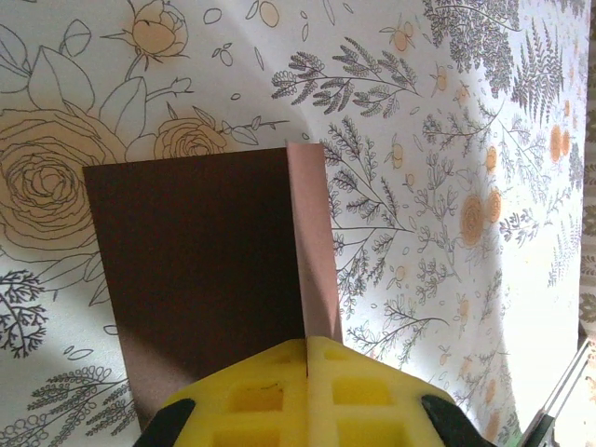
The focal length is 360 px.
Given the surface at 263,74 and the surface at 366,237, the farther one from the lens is the surface at 366,237.
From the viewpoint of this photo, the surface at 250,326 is one hundred thirty-four millimetres away.
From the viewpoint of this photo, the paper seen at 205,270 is one hundred twenty-three millimetres away.
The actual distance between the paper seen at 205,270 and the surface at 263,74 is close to seventy-eight millimetres.
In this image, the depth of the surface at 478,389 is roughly two hundred ninety-nine millimetres.
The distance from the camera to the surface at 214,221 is one hundred twenty-four millimetres.
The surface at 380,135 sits one hundred ninety-one millimetres from the camera.
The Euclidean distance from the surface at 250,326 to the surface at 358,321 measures seventy-four millimetres.
